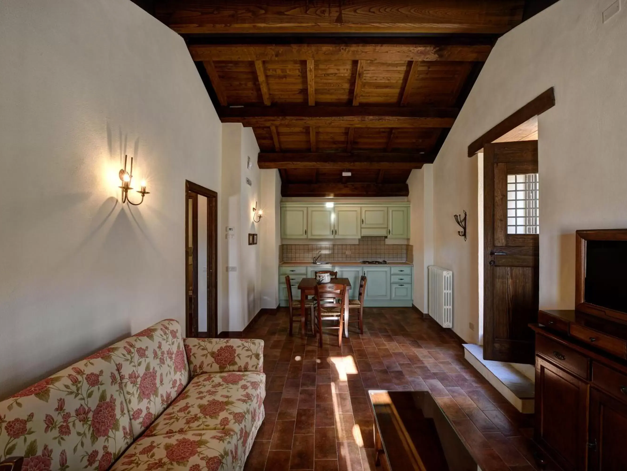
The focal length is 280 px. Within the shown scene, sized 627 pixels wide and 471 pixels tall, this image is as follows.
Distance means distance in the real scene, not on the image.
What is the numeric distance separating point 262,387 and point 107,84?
234cm

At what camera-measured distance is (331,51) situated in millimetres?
2986

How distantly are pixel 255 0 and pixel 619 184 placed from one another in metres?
3.09

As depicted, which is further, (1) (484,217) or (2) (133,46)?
(1) (484,217)

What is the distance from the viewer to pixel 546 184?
2.14 m

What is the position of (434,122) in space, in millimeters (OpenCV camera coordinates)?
(1752, -1618, 3989)

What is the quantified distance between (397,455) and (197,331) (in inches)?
116

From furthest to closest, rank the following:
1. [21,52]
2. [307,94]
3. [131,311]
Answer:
[307,94] > [131,311] > [21,52]

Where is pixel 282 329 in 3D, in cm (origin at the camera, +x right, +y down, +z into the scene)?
(-48, 148, 449)

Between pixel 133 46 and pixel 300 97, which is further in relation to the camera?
pixel 300 97

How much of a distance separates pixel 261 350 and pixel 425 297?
11.9 feet

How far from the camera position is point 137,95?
222cm

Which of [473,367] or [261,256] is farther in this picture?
[261,256]

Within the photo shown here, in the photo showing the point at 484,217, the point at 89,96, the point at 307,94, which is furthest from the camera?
the point at 307,94

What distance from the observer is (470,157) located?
11.5ft

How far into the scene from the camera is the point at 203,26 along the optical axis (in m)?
2.69

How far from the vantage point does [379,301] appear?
19.0 ft

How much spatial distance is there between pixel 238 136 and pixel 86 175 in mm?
2614

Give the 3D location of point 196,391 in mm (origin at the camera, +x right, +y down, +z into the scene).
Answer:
(-776, 1042, 1933)

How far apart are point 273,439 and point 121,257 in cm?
170

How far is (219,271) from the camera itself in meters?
4.00

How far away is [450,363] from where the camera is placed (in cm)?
321

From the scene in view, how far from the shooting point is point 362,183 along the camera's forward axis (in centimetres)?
621
